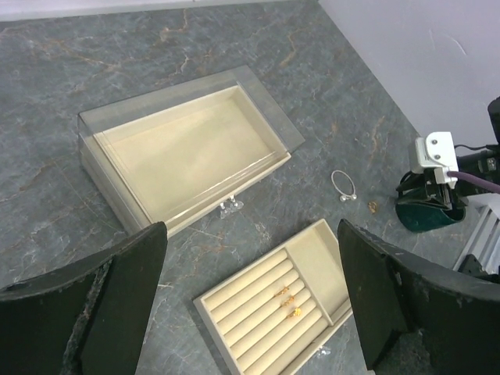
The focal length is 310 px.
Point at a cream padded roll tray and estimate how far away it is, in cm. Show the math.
Position in the image: (271, 314)
Endpoints: (255, 261), (314, 352)
Size in the image = √((314 - 255)² + (352 - 261)²) = 108 px
Physical size ≈ 13.3 cm
Distance from the camera = focal length · physical size / size in the image = 310 · 13.3 / 108 = 38.2 cm
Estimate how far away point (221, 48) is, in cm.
56.6
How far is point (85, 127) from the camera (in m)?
0.291
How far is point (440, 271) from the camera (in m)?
0.085
